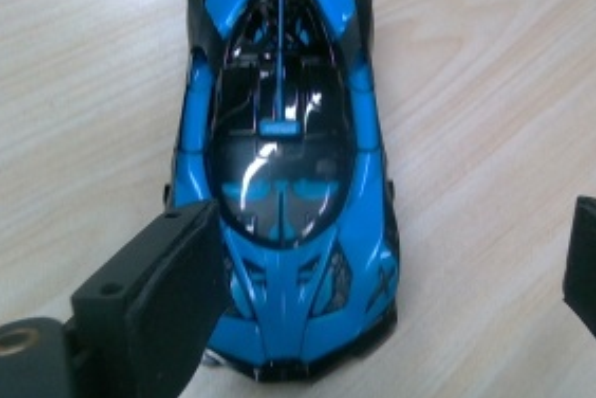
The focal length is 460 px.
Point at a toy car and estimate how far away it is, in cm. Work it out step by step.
Pixel: (277, 151)
Opposite edges: (175, 168), (381, 147)
Span in pixels = √((381 − 175)² + (168 − 147)²) = 207 px
True span ≈ 6.3 cm
Distance from the camera = focal length × true span / span in pixels = 460 × 6.3 / 207 = 14.0 cm
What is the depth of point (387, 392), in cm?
13.4
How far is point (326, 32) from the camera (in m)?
0.156
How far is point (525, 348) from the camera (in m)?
0.144
